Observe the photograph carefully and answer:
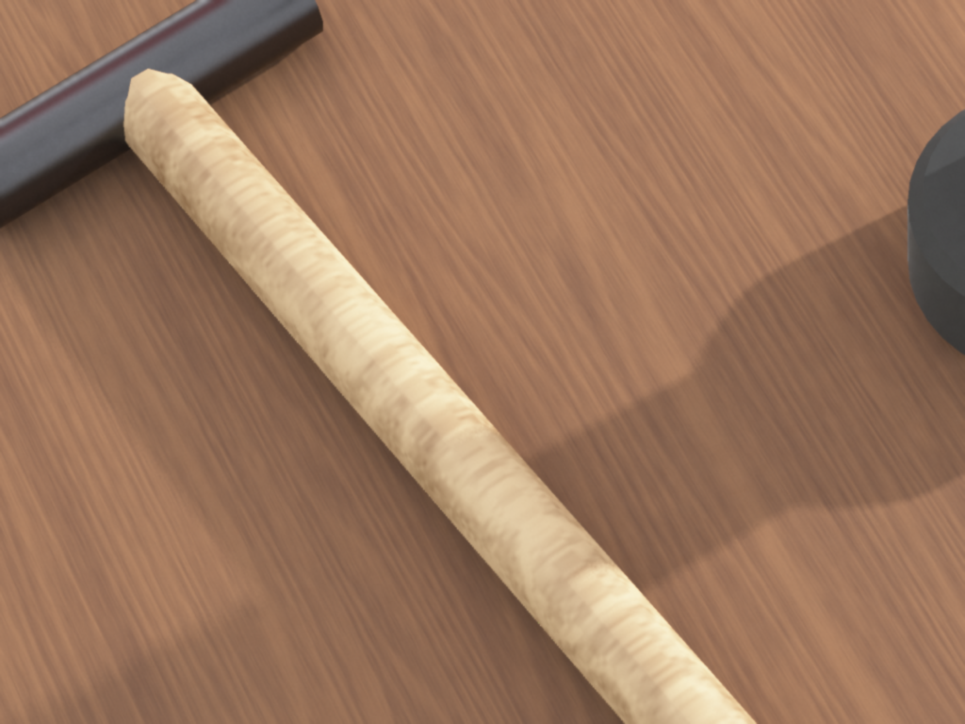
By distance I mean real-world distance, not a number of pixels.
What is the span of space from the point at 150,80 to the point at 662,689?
0.244m

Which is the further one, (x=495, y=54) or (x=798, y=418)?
(x=495, y=54)

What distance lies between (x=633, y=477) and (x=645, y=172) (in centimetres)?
10.0

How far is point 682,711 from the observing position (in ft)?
2.892

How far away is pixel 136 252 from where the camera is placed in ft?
3.309

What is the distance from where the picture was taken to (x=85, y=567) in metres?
0.952

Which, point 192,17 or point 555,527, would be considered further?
point 192,17

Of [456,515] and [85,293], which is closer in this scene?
[456,515]

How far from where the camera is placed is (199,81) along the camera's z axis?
101.7 cm

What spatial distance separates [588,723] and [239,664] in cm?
9.3

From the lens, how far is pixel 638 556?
937 mm

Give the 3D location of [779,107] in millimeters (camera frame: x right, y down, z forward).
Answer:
(84, -72, 1014)

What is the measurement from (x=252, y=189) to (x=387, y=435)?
0.283 ft

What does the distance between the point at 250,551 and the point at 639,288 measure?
0.426ft

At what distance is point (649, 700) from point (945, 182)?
0.167 metres

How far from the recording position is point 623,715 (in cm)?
89.4

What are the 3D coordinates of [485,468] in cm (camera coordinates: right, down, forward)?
(0.1, 2.8, 92.6)

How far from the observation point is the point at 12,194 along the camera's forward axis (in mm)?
1001

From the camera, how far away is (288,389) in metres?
0.977

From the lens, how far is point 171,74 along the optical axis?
1.013 meters

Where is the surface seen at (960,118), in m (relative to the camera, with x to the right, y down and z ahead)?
(0.128, -0.065, 0.962)
